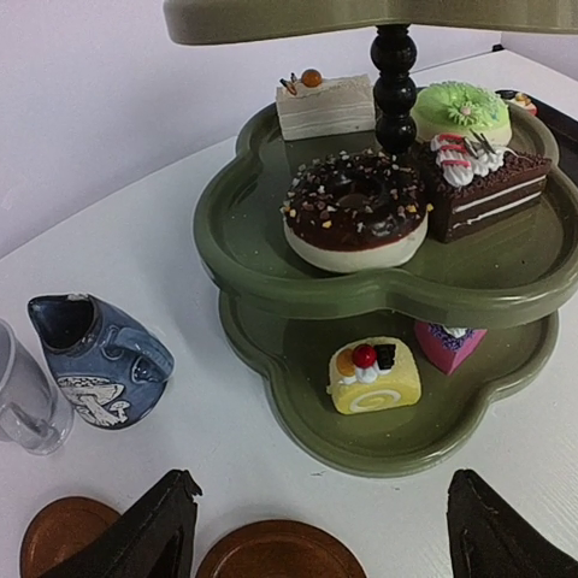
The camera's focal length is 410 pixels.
(1) Would the left arm have the shorter reach to the pink cake at (447, 348), if arms stood at the photo's left and right edges?
Solution: No
(2) If the gripper closed right now aiming at the pink cake at (447, 348), on which side of the pink cake at (447, 348), from the camera's view, would the gripper close, right or left?
Solution: Left
